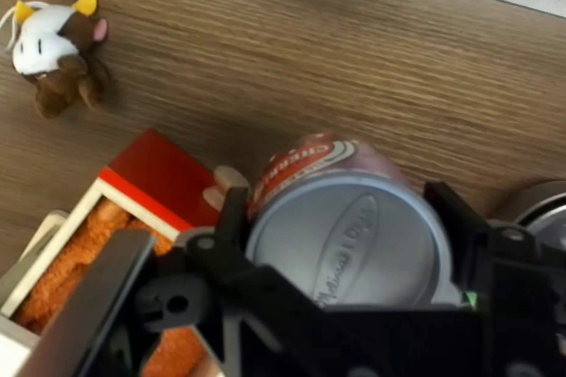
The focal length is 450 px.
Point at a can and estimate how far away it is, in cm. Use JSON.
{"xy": [348, 232], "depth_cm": 14.8}
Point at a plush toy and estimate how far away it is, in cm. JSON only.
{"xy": [57, 39], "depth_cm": 25.3}
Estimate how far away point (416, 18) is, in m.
0.269
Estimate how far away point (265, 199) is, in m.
0.150
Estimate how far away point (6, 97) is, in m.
0.300
